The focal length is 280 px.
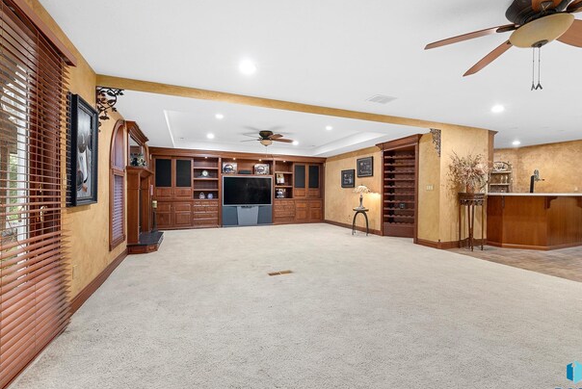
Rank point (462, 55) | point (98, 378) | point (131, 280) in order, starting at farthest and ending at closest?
1. point (131, 280)
2. point (462, 55)
3. point (98, 378)

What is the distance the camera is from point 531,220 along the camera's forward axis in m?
5.59

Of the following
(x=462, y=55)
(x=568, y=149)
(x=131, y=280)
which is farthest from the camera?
(x=568, y=149)

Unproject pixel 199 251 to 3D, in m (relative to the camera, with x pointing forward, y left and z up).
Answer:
(5.16, 1.70, -1.07)

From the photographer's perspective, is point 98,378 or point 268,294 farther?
point 268,294

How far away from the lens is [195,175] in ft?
28.8

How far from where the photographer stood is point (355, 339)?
2.11 metres

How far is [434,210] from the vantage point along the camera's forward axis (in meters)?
5.72

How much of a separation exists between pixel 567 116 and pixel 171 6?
657cm

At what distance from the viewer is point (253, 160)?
931cm

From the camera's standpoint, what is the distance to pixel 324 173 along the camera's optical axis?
33.5ft

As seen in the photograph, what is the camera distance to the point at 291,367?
1.76 m

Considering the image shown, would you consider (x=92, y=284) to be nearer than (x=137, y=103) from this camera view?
Yes

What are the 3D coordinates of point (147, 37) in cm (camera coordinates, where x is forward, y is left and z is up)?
(252, 129, 142)

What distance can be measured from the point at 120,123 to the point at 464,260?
5.97 m

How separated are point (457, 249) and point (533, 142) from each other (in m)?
4.78

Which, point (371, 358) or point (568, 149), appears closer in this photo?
point (371, 358)

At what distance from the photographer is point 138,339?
6.86 feet

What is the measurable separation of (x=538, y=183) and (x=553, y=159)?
0.74m

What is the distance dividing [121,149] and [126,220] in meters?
1.24

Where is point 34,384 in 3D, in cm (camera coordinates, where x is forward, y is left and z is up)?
(159, 148, -110)

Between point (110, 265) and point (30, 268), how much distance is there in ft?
7.25

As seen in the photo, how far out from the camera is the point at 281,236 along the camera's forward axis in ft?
22.9
